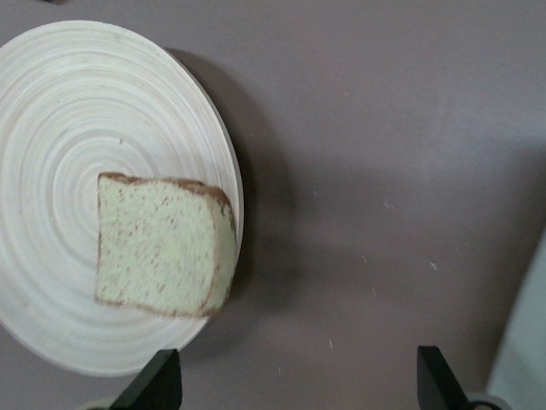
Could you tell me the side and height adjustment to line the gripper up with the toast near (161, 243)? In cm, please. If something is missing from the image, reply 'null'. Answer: 12.0 centimeters left; 1.3 centimeters up
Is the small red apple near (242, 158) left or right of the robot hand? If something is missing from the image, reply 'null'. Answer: null
